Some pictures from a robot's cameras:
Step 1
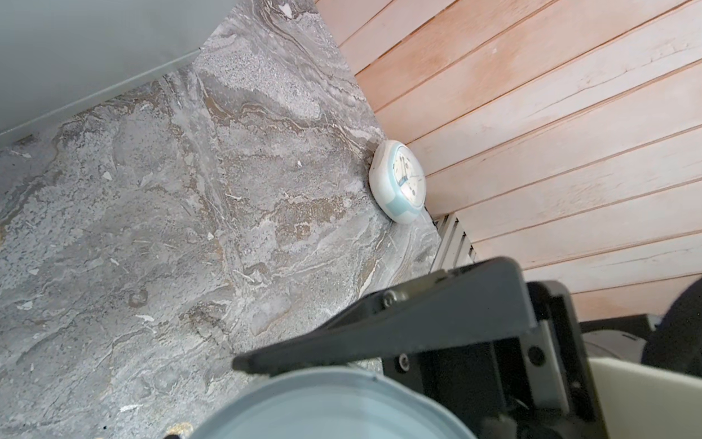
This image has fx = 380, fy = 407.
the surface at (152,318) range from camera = 26.2 centimetres
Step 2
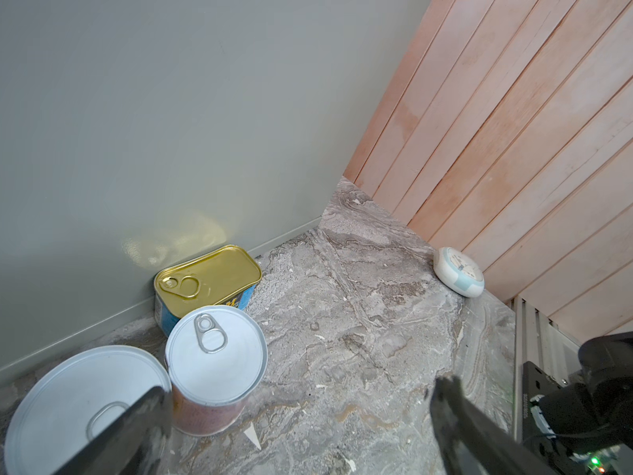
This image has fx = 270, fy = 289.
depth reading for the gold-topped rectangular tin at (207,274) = 25.3 centimetres
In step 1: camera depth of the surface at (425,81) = 60.6 centimetres
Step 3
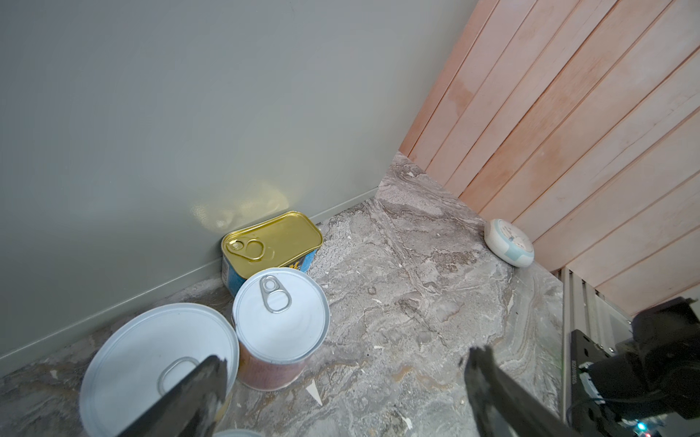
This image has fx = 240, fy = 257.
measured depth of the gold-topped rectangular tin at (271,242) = 24.7 centimetres
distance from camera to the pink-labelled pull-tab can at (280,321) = 18.7 centimetres
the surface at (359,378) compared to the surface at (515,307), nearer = the surface at (359,378)
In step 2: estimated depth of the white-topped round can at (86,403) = 14.2 centimetres
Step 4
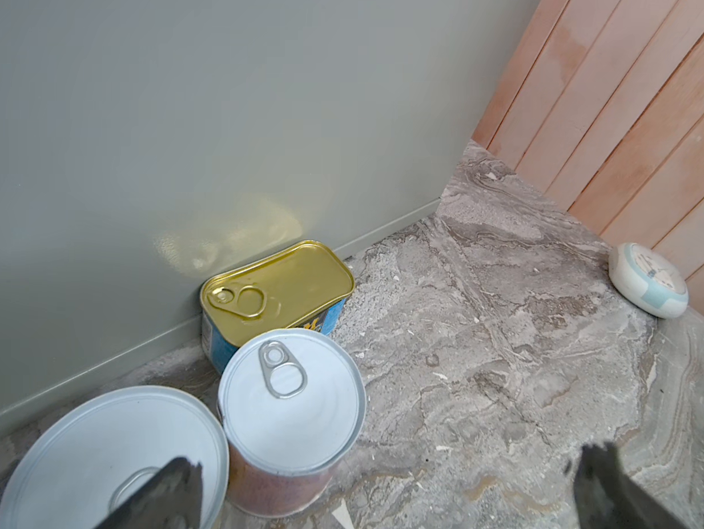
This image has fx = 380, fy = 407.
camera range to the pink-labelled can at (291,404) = 20.0 centimetres
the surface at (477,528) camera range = 24.2 centimetres
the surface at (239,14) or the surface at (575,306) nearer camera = the surface at (239,14)
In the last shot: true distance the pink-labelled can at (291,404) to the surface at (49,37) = 16.3 centimetres
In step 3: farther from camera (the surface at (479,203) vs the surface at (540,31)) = the surface at (479,203)
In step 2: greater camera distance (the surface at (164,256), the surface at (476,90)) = the surface at (476,90)
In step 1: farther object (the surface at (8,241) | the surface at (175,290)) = the surface at (175,290)
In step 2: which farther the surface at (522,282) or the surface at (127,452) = the surface at (522,282)
